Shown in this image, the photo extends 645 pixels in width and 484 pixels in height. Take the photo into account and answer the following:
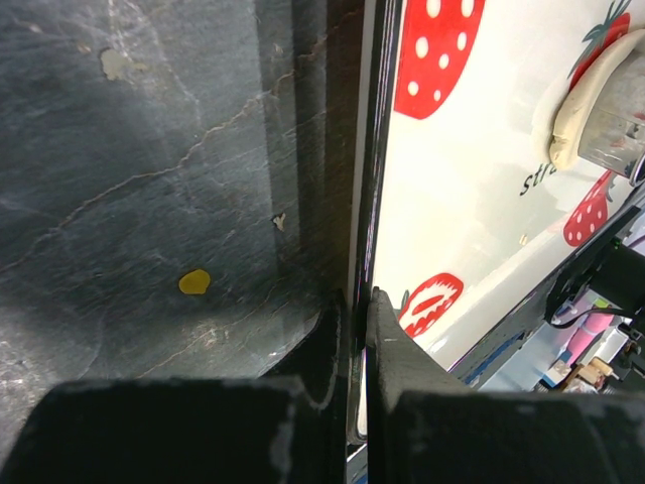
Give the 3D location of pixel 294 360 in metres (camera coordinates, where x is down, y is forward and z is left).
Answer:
(0.024, 0.087, 0.005)

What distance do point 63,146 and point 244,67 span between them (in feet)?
0.109

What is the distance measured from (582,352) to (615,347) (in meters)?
0.392

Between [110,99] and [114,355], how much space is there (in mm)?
58

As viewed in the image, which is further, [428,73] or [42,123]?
[428,73]

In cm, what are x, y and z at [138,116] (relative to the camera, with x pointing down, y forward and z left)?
(-2.1, 7.6, 3.1)

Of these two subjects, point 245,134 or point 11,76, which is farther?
point 245,134

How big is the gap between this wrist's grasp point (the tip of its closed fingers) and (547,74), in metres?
0.111

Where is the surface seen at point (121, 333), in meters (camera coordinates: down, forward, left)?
(0.020, 0.100, 0.044)

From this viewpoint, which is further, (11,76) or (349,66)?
(349,66)

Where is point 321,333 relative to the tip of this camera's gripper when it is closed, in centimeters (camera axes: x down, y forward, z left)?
(0.2, -4.5, 1.3)

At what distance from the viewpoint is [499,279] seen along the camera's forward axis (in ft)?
0.857

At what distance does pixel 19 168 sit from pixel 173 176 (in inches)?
0.95

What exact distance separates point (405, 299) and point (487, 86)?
89mm

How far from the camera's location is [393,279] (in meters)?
0.164

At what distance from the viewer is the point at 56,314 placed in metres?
0.087

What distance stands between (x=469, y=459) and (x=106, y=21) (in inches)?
2.86

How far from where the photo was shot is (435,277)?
19.1 cm

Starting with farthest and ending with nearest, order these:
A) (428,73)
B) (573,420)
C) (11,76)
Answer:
(428,73) > (11,76) > (573,420)

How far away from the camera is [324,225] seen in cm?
12.5

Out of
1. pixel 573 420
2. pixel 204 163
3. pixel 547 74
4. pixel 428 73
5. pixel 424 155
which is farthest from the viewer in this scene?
pixel 547 74

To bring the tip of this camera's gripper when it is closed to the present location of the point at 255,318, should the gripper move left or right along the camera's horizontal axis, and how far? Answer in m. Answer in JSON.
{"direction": "left", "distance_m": 0.032}

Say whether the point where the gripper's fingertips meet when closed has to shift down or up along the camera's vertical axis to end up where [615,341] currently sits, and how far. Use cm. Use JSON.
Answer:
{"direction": "down", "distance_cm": 27.8}

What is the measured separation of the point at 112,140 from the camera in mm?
76

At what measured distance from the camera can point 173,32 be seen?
7.2cm

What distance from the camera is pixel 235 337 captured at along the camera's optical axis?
0.415ft

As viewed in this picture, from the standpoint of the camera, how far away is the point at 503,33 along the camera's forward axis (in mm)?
126
